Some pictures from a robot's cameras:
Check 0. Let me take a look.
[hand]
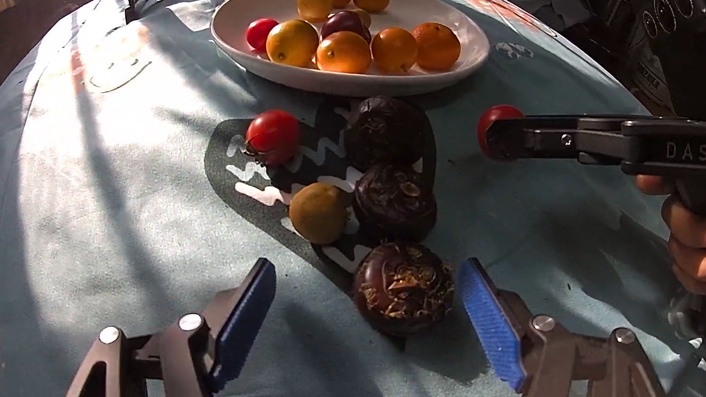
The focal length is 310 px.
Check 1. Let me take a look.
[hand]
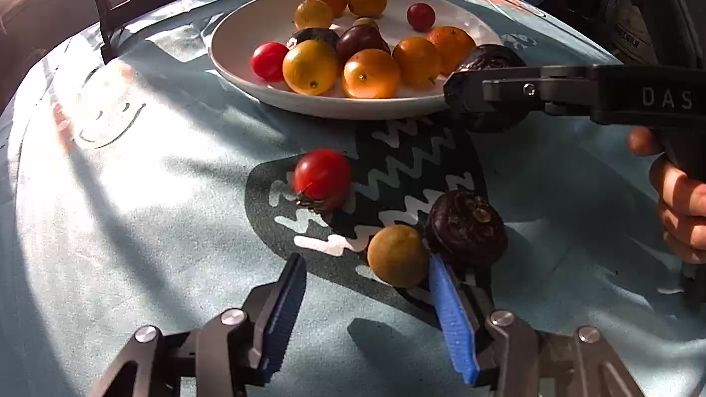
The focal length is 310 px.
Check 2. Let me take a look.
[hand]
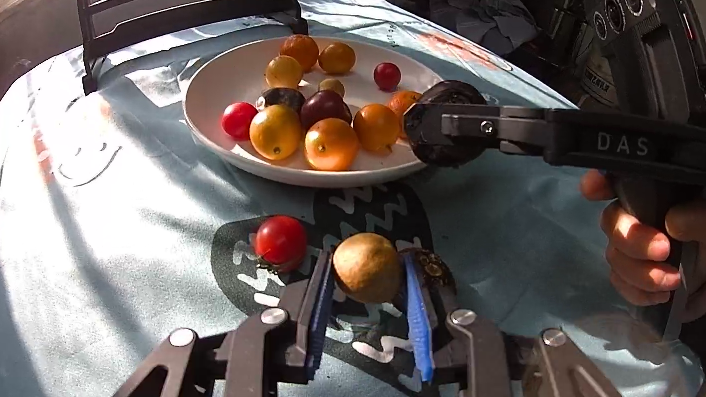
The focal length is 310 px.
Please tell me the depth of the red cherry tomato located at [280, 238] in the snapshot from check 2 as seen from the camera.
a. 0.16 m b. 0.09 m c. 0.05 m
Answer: a. 0.16 m
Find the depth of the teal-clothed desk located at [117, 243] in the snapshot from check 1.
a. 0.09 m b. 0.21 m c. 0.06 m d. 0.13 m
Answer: d. 0.13 m
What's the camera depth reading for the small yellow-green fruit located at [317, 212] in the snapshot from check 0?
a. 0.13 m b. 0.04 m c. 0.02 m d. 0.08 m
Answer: a. 0.13 m
